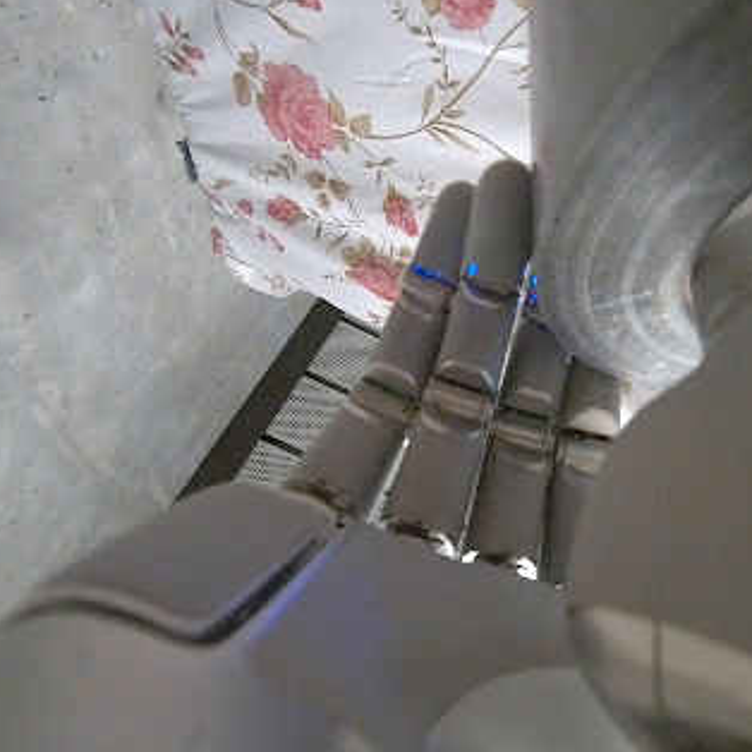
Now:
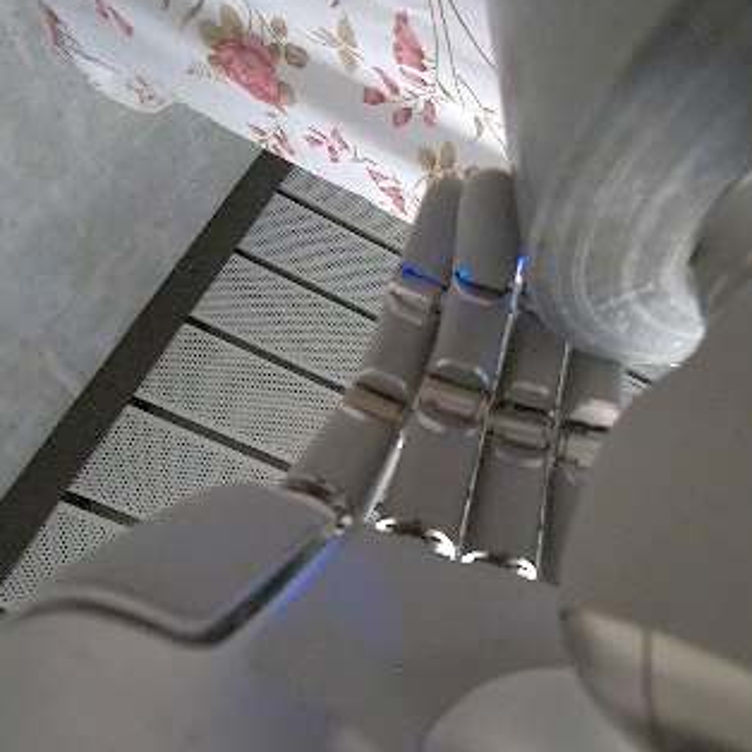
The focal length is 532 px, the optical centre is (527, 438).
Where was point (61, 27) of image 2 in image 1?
[222, 241]
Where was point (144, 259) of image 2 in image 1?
[231, 387]
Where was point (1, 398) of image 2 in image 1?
[111, 519]
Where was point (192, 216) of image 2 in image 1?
[270, 346]
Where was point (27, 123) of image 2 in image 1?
[166, 295]
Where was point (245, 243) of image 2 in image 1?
[312, 366]
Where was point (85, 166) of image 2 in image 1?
[199, 320]
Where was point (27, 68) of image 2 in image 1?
[172, 255]
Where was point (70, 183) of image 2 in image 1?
[188, 335]
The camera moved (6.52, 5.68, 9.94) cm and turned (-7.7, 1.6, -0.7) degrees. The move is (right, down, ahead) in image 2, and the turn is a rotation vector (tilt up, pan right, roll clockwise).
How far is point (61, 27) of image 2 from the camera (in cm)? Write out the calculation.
Match in image 1: (222, 241)
Lens distortion: small, but non-square pixels can throw off triangulation
Estimated depth ≈ 54.0 cm
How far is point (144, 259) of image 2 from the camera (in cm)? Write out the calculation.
Match in image 1: (231, 387)
Lens distortion: small, but non-square pixels can throw off triangulation
Estimated depth ≈ 108.0 cm
